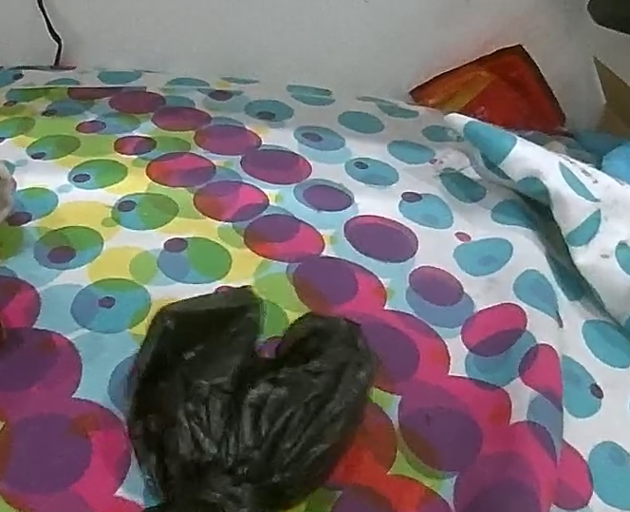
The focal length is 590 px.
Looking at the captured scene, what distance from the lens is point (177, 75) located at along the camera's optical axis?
0.315m

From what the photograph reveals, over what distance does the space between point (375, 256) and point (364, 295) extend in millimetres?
23

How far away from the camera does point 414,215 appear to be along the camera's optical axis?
9.37 inches

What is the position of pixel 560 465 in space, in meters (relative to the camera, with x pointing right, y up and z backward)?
(0.074, -0.056, -0.153)

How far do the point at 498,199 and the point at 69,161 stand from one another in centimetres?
18.7

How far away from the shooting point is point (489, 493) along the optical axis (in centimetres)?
13.2

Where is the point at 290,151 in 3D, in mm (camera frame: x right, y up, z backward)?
(-10, 47, -262)

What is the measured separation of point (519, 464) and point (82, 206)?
0.566 feet

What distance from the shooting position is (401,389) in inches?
6.46

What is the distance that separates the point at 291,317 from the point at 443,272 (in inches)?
2.59

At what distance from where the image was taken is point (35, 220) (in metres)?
0.198

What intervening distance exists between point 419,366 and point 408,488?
43mm

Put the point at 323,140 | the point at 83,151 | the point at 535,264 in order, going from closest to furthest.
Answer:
the point at 535,264
the point at 83,151
the point at 323,140

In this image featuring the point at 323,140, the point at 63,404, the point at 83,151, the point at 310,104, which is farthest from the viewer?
the point at 310,104

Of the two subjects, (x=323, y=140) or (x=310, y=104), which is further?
(x=310, y=104)

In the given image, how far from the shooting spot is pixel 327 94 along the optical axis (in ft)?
1.057

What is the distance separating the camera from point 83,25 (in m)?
0.300

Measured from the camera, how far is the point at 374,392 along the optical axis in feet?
0.529

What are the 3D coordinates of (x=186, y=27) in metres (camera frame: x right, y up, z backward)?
(-0.065, 0.131, -0.307)

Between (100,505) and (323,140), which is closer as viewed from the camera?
(100,505)

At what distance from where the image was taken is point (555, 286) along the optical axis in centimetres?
21.0

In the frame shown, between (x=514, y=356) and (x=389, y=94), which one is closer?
(x=514, y=356)

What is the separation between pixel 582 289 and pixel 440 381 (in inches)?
3.68
